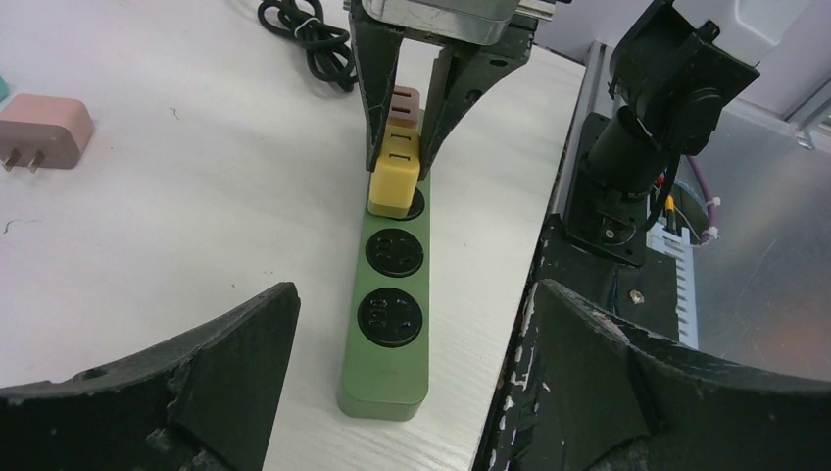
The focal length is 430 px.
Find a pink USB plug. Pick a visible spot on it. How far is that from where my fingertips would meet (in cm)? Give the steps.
Where the fingertips would meet: pixel (416, 289), depth ≈ 14.9 cm
Pink USB plug: pixel (44, 122), depth ≈ 27.1 cm
Forward = object depth − fingertip depth = 27.1 − 14.9 = 12.2 cm
Right of the fingertips ≈ -24.2 cm
Down from the fingertips ≈ -9.3 cm
Distance = √(forward² + right² + down²) = √(12.2² + (-24.2)² + (-9.3)²) = 28.7 cm
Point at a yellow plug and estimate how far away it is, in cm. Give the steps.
Pixel: (393, 179)
Opposite edges: (384, 216), (406, 128)
Span in pixels = √((406 − 384)² + (216 − 128)²) = 91 px
Real span ≈ 5.7 cm
Distance from the camera = focal length × real span / span in pixels = 430 × 5.7 / 91 = 26.9 cm
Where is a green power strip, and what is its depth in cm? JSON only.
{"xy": [385, 377], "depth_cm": 21.7}
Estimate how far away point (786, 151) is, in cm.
52.4
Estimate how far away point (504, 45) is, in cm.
18.1
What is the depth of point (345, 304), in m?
0.270
